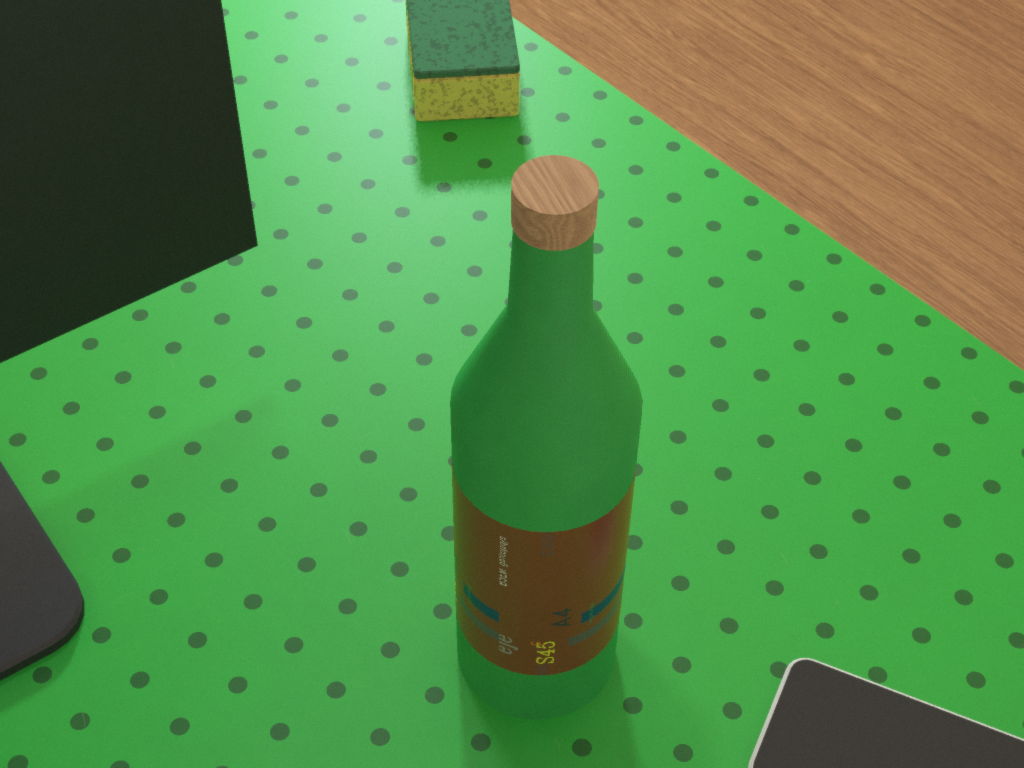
How far is the point at column 427, row 381 located from the bottle at pixel column 543, row 465? A rough figure will do. Tell me briefly.
About 11 inches.
Need the farther of the bottle at pixel column 543, row 465 and the point at column 0, row 375 from the camera. Tell me briefly.
The point at column 0, row 375 is more distant.
Is the point at column 619, row 335 nearer than 27 inches to the camera or not? Answer yes or no.
No
